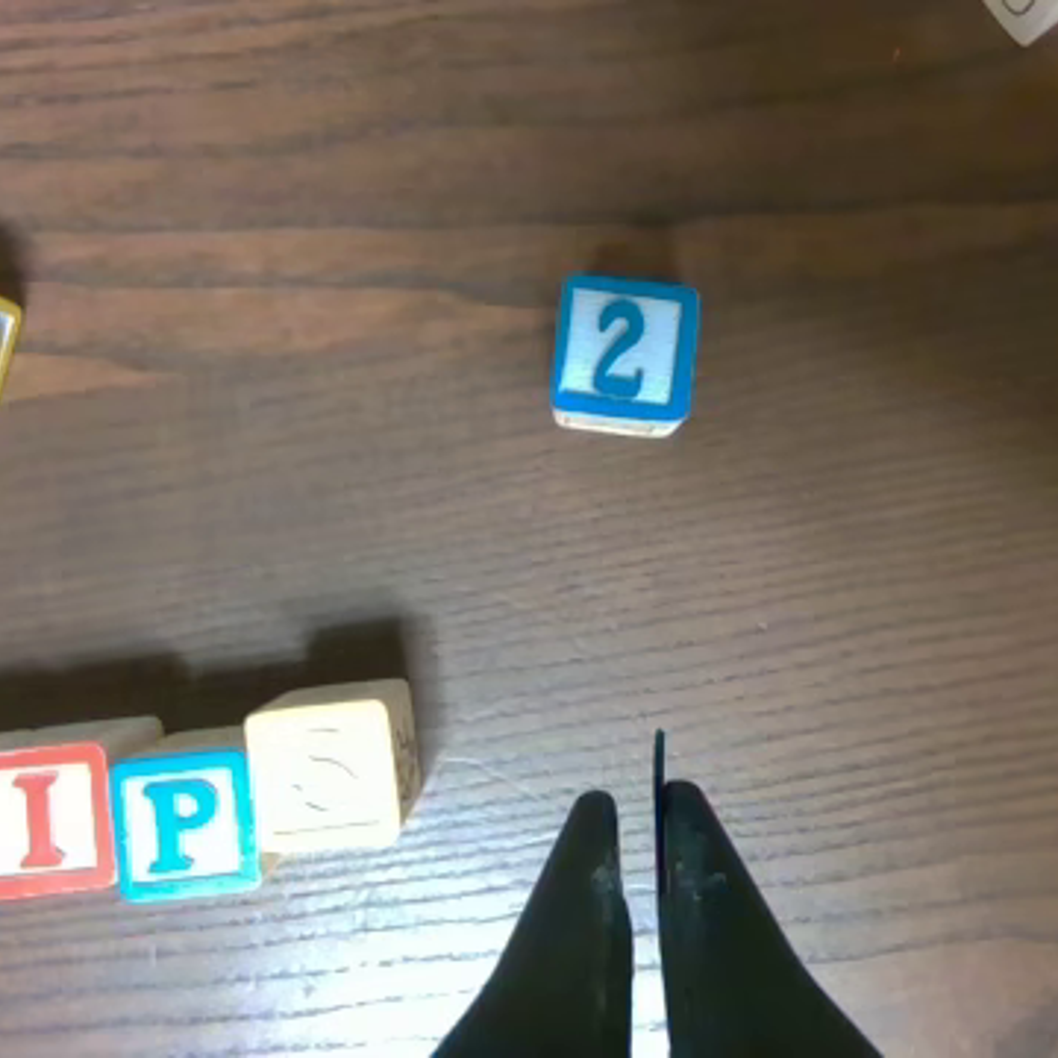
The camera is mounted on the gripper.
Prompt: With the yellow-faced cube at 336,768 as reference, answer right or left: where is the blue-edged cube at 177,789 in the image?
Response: left

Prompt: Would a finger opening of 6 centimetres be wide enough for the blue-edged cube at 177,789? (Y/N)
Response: Y

